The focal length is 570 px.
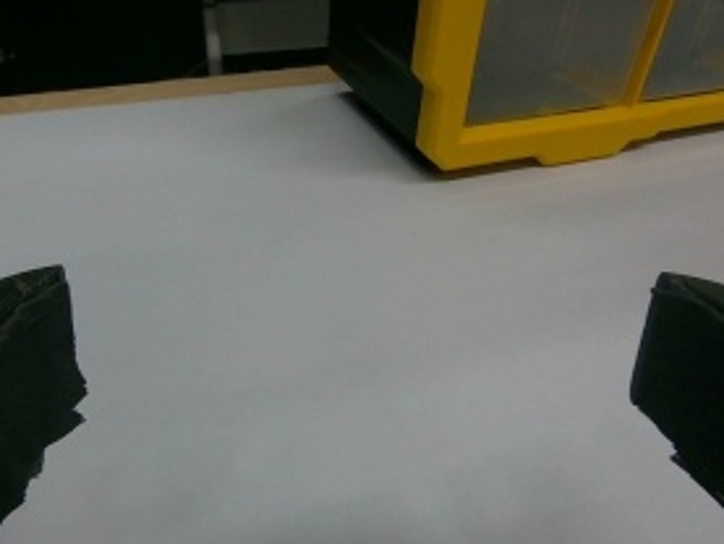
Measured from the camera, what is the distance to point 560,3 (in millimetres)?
291

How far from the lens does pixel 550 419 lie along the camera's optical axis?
19.2 centimetres

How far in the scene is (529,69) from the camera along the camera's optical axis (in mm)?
308

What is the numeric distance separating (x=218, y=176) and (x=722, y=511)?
0.254 metres

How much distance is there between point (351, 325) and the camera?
220 mm

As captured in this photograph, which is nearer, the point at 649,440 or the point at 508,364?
the point at 649,440

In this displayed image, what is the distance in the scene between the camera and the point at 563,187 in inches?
12.55

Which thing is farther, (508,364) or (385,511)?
(508,364)

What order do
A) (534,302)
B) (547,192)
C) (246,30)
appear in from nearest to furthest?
1. (534,302)
2. (547,192)
3. (246,30)

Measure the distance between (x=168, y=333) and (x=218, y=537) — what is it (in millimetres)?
83

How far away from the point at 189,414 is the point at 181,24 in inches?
51.59

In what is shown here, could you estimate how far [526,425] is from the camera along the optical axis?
0.620 feet

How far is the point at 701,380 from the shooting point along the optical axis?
81 millimetres

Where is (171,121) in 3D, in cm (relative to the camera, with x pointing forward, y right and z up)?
(35.7, -12.4, 9.8)

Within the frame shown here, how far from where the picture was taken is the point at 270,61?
1445mm

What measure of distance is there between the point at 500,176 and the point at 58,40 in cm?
117.9

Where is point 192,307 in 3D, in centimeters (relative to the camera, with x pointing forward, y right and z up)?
(22.1, -6.8, -1.4)

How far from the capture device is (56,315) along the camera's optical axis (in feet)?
0.252

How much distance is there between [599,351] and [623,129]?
0.583 feet

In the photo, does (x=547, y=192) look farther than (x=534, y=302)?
Yes

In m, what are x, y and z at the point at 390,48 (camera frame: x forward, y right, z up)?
(0.312, 0.015, 0.122)

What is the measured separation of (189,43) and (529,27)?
3.944 ft

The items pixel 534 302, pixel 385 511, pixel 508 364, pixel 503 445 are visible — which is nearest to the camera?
pixel 385 511
